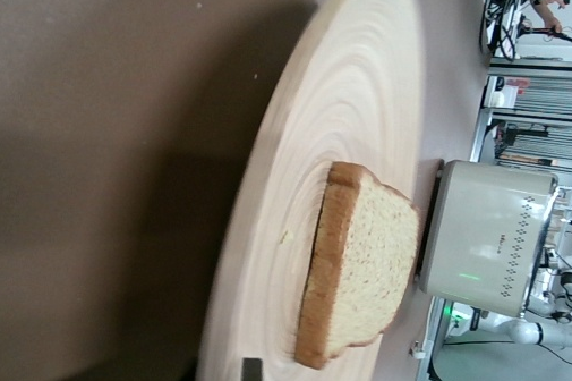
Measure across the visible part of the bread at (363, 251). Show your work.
True size ≈ 9.3 cm
Edges: (344, 348), (378, 180)
Size in pixels = √((378 - 344)² + (348 - 180)²) = 171 px
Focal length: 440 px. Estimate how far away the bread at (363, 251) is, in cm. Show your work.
Depth = focal length · true size / size in pixels = 440 · 9.3 / 171 = 23.9 cm
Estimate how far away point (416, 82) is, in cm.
29.5
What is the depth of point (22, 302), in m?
0.116
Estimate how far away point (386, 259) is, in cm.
27.5
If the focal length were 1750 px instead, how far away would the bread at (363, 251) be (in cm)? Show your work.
Depth = focal length · true size / size in pixels = 1750 · 9.3 / 171 = 95.2 cm
